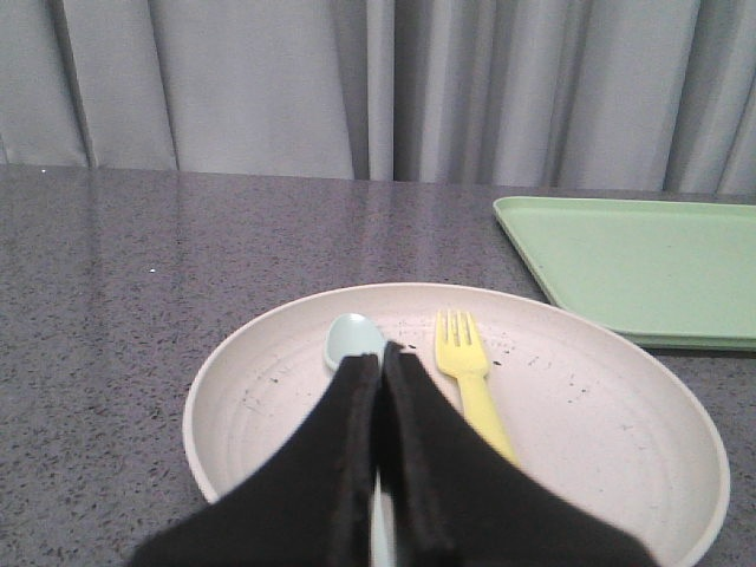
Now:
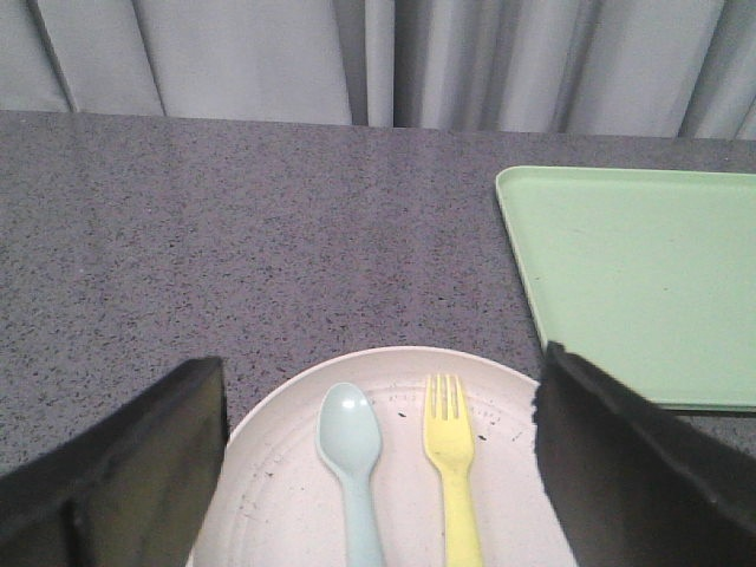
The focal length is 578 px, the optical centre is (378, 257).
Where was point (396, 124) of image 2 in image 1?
[396, 179]
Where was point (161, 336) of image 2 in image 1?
[164, 294]
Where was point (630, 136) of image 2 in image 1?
[616, 190]
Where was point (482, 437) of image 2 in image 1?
[497, 363]
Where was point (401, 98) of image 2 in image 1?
[400, 158]
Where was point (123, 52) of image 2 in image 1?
[147, 109]
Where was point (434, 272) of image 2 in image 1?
[438, 262]
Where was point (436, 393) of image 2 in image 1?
[447, 327]
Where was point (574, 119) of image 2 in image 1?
[562, 182]
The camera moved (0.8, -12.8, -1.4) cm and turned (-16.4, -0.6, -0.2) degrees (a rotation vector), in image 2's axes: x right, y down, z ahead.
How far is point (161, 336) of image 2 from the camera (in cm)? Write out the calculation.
In image 1: (164, 294)
Lens distortion: small
With the camera's turn undone = (164, 294) rotated by (16.4, 0.6, 0.2) degrees = (166, 126)
Disparity in y = 126 - 336 = -210 px
Pixels from centre = 126 - 257 = -131 px
Depth = (focal length * move down - pixels from centre * move ahead) / disparity = (578 * (-12.8) - (-131) * (-1.4)) / (-210) = (-7398.4 - 183.4) / (-210) = -7581.8 / (-210) = 36.1 cm
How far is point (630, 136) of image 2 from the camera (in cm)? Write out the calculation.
In image 1: (616, 190)
Lens distortion: small
With the camera's turn undone = (616, 190) rotated by (16.4, 0.6, 0.2) degrees = (643, 12)
Disparity in y = 12 - 136 = -124 px
Pixels from centre = 12 - 257 = -245 px
Depth = (focal length * move down - pixels from centre * move ahead) / disparity = (578 * (-12.8) - (-245) * (-1.4)) / (-124) = (-7398.4 - 343) / (-124) = -7741.4 / (-124) = 62.4 cm
